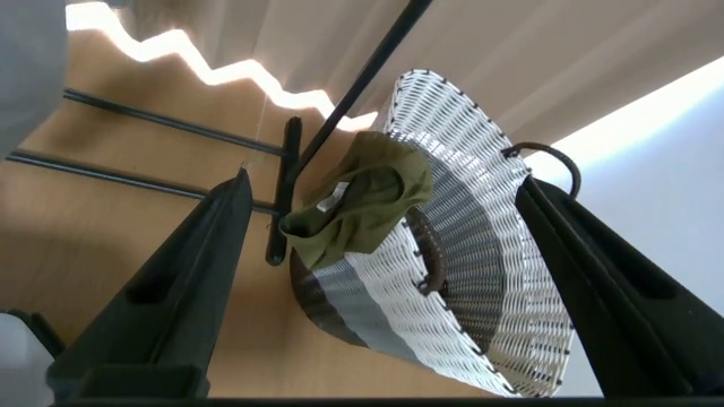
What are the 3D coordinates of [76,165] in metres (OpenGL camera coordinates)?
(-0.514, 0.072, -0.643)

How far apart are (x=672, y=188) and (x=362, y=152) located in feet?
2.511

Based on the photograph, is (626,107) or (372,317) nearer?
(372,317)

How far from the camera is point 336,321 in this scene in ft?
2.297

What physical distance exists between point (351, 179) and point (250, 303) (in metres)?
0.441

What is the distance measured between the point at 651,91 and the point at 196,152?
1.032 metres

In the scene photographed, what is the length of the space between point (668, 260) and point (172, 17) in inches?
45.42

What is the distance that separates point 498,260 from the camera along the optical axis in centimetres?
69.6

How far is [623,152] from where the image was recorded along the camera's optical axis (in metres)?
0.886

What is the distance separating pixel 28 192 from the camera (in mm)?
604

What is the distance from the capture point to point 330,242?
1.555 ft

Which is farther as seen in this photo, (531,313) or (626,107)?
(626,107)

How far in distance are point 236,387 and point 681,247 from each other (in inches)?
37.40

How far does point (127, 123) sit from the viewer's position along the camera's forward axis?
2.307 ft

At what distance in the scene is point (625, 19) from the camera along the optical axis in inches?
28.57

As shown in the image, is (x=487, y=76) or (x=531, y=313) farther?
(x=487, y=76)

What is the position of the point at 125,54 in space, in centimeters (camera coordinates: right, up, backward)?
(-48.5, 30.8, -73.2)

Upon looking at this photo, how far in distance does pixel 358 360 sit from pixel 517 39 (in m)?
0.777

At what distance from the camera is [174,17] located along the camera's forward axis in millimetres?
712

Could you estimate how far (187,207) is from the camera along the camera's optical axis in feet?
2.420

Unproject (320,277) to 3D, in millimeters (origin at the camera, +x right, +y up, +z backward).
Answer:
(-74, -129, -651)
